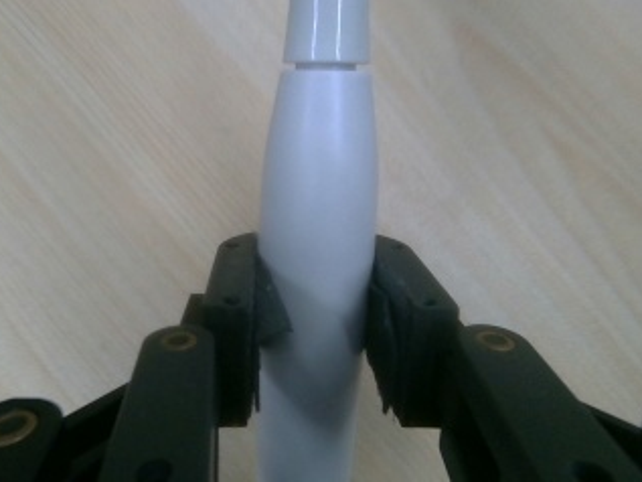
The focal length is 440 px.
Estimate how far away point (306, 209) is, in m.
0.082
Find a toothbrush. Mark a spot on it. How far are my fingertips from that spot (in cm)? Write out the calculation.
Where the fingertips would meet: at (303, 264), depth: about 11.2 cm
Toothbrush: at (318, 201), depth: about 8.1 cm
Forward = object depth - fingertip depth = 8.1 - 11.2 = -3.1 cm
Right of the fingertips: about 0.0 cm
Down from the fingertips: about -1.3 cm
Distance = sqrt(forward^2 + right^2 + down^2) = sqrt((-3.1)^2 + 0.0^2 + (-1.3)^2) = 3.4 cm
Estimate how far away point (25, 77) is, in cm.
15.1
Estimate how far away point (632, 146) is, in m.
0.147
